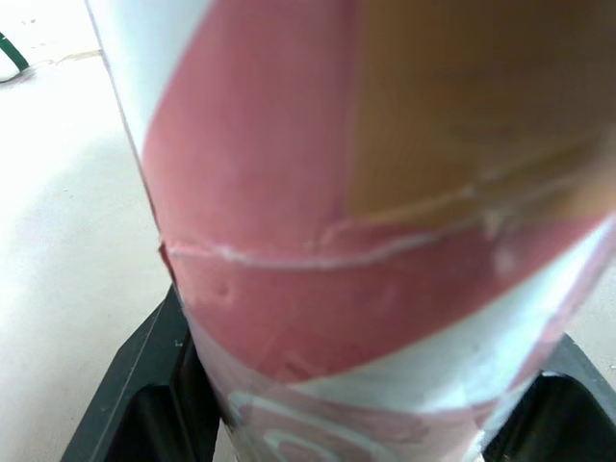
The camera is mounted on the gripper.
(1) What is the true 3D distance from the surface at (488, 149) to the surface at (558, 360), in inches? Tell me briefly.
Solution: The surface at (488, 149) and the surface at (558, 360) sit about 1.6 inches from each other.
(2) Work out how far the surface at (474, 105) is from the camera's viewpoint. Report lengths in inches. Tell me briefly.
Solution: Looking through the camera, the surface at (474, 105) is about 1.8 inches away.
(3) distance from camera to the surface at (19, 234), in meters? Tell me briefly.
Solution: Along the camera's viewing axis, the surface at (19, 234) is 0.135 meters out.
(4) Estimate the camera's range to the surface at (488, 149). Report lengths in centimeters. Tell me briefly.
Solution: The surface at (488, 149) appears at a camera distance of 4.7 centimeters.
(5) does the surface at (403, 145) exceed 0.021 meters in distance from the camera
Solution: yes
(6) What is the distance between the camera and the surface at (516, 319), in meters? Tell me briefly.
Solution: The range from the camera to the surface at (516, 319) is 0.063 meters.
